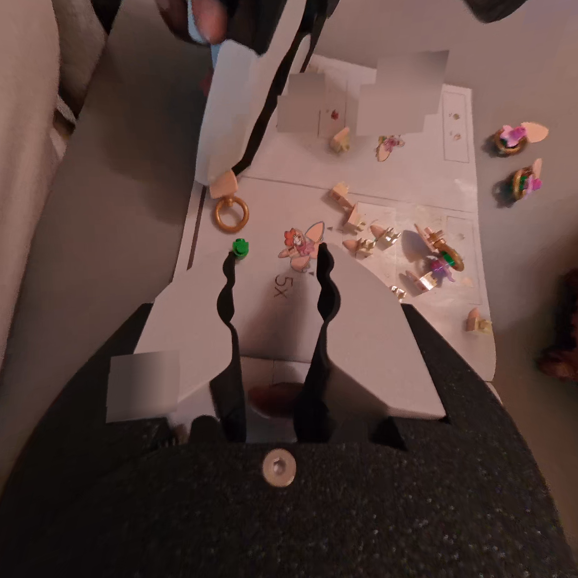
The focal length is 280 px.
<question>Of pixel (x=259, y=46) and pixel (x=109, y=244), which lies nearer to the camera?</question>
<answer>pixel (x=259, y=46)</answer>
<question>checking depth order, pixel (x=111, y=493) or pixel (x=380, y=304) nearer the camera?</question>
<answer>pixel (x=111, y=493)</answer>
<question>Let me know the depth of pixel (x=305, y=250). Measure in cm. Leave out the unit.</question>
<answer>15.9</answer>
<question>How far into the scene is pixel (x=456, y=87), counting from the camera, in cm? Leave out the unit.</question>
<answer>19.8</answer>
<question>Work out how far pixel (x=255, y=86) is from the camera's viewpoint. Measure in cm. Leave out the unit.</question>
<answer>10.2</answer>
